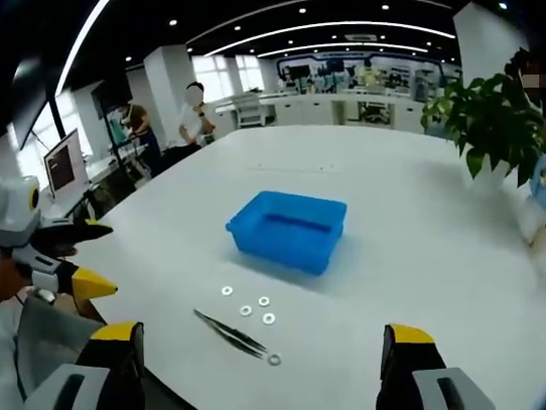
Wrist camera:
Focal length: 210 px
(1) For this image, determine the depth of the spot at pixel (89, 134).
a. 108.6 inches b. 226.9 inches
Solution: a
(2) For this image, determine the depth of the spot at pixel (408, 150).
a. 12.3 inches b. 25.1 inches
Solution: b
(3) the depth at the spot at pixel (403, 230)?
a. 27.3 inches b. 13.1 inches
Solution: b
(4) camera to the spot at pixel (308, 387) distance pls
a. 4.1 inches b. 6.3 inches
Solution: b
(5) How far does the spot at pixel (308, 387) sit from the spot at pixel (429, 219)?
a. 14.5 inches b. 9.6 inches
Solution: a
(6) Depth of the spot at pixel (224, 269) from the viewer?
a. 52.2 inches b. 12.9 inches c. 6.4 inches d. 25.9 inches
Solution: b
